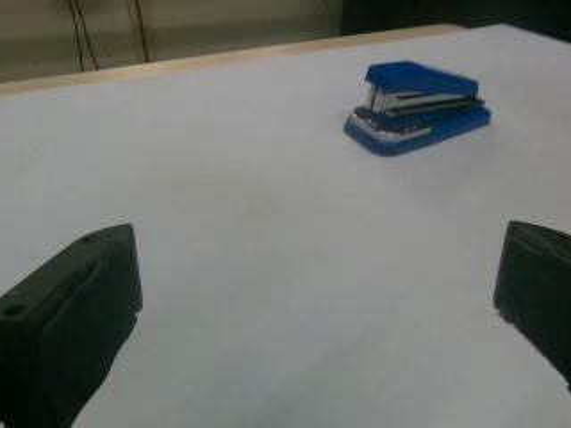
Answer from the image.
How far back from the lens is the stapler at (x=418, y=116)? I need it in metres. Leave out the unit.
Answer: 0.313
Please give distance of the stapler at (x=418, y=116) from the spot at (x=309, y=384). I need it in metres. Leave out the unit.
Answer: 0.236
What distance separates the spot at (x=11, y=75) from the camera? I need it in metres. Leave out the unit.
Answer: 1.191
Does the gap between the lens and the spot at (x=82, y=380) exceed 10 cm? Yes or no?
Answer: No
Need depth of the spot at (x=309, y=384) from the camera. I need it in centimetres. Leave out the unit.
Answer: 15.8
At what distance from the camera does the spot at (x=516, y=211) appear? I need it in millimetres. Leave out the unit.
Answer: 254
